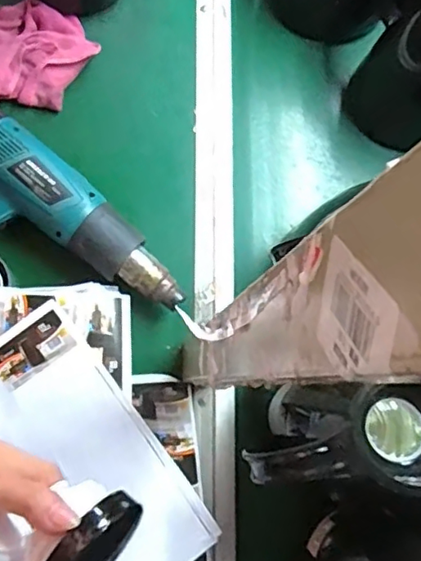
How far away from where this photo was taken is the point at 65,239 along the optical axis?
0.54m

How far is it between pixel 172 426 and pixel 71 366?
12.3 cm

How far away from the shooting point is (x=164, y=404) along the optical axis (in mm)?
573

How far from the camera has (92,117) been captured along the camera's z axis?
24.85 inches

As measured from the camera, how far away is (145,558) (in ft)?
1.69

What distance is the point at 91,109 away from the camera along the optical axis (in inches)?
24.85

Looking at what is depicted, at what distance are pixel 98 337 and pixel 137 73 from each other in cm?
31.7

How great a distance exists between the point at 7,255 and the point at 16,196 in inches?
3.00

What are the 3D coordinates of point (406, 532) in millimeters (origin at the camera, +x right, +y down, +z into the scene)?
(142, 190, 490)

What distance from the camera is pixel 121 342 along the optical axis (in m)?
0.54

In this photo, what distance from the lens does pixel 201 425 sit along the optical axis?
1.911 ft

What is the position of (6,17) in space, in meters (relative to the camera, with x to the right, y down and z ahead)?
(-0.247, -0.321, 0.617)

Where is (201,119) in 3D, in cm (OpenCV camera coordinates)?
(-1.5, -18.8, 63.9)

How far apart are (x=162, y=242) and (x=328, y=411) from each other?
0.819ft

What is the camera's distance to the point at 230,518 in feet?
1.85

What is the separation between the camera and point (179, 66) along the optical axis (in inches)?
24.80
